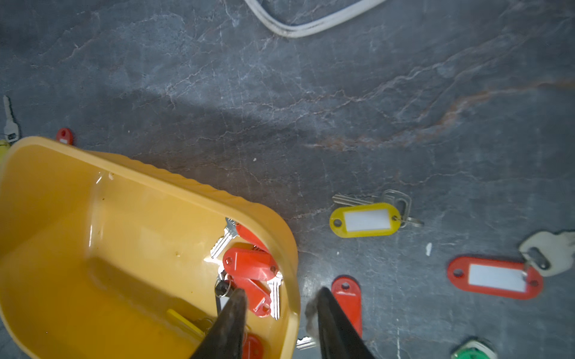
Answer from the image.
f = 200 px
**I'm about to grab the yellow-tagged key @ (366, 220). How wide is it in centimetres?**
~2.2 centimeters

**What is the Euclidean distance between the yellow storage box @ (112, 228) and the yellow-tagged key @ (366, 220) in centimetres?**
~24.9 centimeters

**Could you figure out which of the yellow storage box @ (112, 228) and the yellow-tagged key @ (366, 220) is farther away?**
the yellow storage box

